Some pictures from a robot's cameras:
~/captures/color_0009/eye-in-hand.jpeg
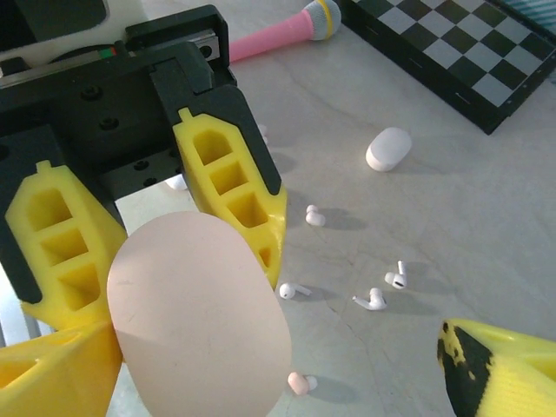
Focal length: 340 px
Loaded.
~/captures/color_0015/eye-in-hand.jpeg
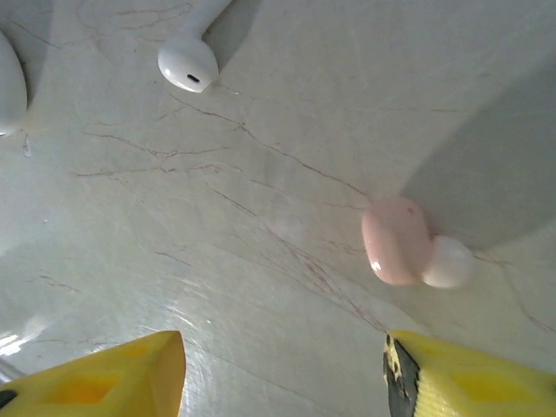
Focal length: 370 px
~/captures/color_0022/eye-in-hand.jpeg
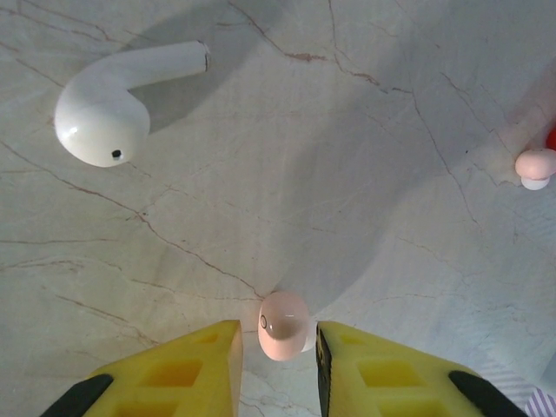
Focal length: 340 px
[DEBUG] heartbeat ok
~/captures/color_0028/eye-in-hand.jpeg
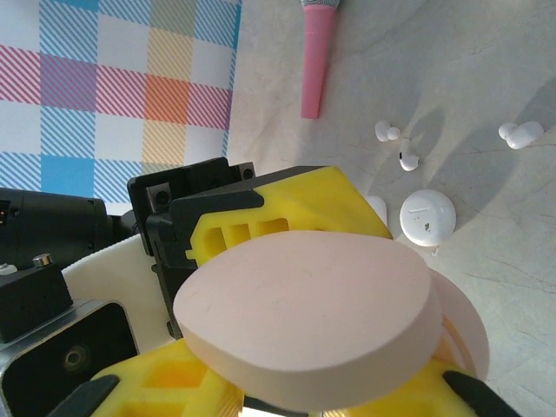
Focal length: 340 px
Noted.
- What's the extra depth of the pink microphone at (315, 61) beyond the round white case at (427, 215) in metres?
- 0.139 metres
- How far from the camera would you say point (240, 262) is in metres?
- 0.083 metres
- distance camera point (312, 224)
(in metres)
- 0.094 metres
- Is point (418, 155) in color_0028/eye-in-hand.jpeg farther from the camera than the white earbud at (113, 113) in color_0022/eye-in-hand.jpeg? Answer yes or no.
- yes
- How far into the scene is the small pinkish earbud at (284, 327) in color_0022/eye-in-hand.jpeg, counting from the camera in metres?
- 0.098 metres
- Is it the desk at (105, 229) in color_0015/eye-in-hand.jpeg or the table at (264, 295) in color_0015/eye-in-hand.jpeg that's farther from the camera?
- the desk
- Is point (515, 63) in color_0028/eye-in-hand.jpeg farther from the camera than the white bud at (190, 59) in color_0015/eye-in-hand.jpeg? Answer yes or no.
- yes
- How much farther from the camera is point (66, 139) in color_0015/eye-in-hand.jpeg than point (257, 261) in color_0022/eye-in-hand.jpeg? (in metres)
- 0.050 metres
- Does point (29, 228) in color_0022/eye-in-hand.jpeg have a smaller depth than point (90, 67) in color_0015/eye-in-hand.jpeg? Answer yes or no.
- yes
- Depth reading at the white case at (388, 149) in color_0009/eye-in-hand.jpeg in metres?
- 0.403 metres
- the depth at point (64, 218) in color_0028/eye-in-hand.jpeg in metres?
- 0.206 metres
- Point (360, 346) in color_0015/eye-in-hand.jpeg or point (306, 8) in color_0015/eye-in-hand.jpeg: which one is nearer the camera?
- point (306, 8) in color_0015/eye-in-hand.jpeg
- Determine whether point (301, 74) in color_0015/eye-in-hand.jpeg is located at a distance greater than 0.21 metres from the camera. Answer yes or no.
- no
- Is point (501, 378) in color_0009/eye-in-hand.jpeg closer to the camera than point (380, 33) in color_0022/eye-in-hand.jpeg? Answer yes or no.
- yes
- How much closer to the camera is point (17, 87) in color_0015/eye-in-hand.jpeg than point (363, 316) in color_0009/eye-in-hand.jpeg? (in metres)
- 0.205 metres
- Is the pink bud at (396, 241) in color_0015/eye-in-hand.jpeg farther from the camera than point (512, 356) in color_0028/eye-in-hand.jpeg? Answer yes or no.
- no
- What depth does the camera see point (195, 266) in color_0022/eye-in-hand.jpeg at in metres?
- 0.090 metres
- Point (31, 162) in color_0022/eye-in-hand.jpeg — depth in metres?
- 0.063 metres
